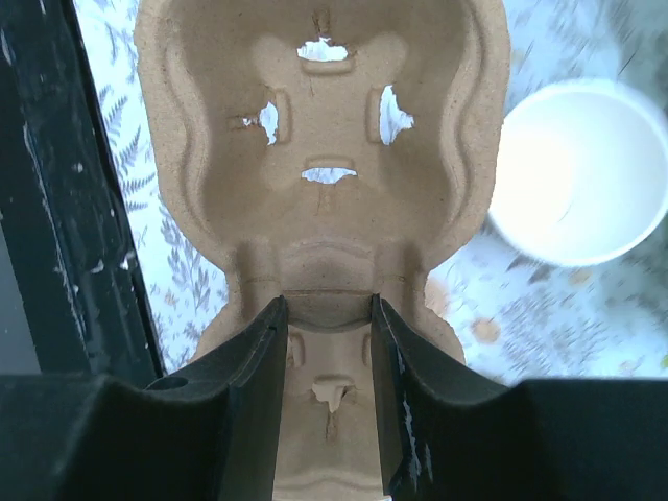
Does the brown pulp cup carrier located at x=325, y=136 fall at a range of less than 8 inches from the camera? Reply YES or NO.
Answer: YES.
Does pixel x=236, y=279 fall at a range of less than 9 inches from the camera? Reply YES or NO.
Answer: YES.
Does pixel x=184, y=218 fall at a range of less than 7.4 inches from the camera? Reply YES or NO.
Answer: YES.
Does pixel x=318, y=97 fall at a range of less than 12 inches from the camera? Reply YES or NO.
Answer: YES.
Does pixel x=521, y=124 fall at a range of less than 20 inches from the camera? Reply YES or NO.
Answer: YES.
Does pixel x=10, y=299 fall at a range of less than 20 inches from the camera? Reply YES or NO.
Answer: YES.
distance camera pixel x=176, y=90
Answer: 4.7 inches.
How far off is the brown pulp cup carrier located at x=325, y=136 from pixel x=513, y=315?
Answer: 9.2 inches.
